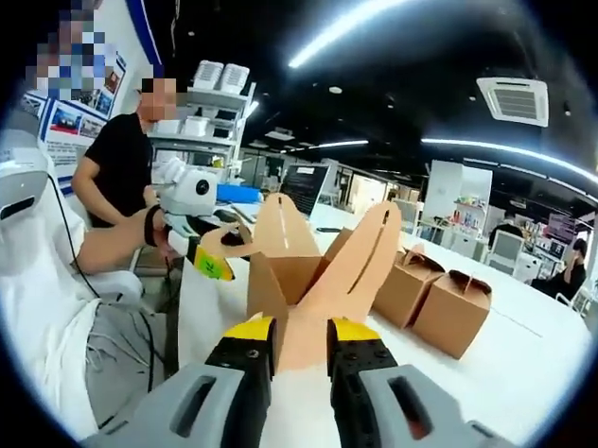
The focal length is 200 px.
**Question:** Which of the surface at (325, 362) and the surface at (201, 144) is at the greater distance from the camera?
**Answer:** The surface at (201, 144).

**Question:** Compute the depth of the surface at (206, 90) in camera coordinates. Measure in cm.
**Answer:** 166.3 centimetres.

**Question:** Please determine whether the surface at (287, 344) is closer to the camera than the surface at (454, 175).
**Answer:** Yes.

